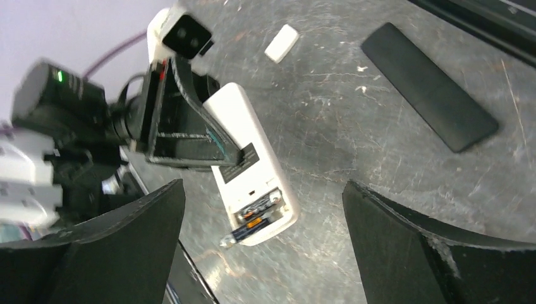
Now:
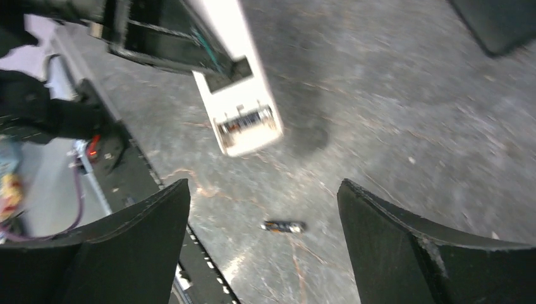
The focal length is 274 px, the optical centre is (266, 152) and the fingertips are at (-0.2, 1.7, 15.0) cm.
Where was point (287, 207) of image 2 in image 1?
[306, 286]
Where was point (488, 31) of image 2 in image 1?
[450, 133]
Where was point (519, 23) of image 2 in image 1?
[470, 129]
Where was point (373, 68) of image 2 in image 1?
[366, 162]
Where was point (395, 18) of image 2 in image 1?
[377, 121]
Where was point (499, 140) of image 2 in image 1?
[477, 221]
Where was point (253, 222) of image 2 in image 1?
[277, 301]
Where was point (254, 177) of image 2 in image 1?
[275, 257]
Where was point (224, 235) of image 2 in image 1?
out of view
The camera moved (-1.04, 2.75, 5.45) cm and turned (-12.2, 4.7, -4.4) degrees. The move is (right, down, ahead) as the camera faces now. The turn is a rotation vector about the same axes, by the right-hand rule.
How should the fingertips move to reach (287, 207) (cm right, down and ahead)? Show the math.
Match in image 1: (306, 286)
Lens distortion: small
Corrected for the turn = (306, 286) rotated by (12.2, -4.7, 4.4) degrees = (274, 221)
Shift in y = 221 − 207 = 14 px
Pixels from centre = 221 − 152 = 69 px
Depth = (focal length × move down − pixels from centre × move ahead) / shift = (274 × 2.75 − 69 × 5.45) / 14 = (753.5 − 376.05) / 14 = 377.45 / 14 = 27.0 cm
Right of the camera = (x − centre x) × depth / focal length = (287 − 266) × 27.0 / 274 = 2.1 cm
Down from the camera = (y − centre y) × depth / focal length = (207 − 152) × 27.0 / 274 = 5.4 cm
From the fingertips = (right, down, depth) − fingertips = (2.1, 5.4, 27.0) − (-0.2, 1.7, 15.0) = (2.3, 3.7, 12.0) cm
Would the fingertips close on that exact spot? no
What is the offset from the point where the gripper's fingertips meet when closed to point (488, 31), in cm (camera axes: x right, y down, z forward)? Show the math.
Match in image 1: (450, 133)
Lens distortion: small
Corrected for the turn = (450, 133) rotated by (12.2, -4.7, 4.4) degrees = (427, 88)
Shift in x = 427 − 488 = -61 px
Pixels from centre = 427 − 266 = 161 px
Depth = (focal length × move right − pixels from centre × move ahead) / shift = (274 × (-1.04) − 161 × 5.45) / (-61) = (-284.96 − 877.45) / (-61) = -1162.41 / (-61) = 19.1 cm
Right of the camera ≈ 15.7 cm
Down from the camera ≈ -8.5 cm
From the fingertips = (right, down, depth) − fingertips = (15.7, -8.5, 19.1) − (-0.2, 1.7, 15.0) = (15.9, -10.2, 4.1) cm
Would the fingertips close on that exact spot? no
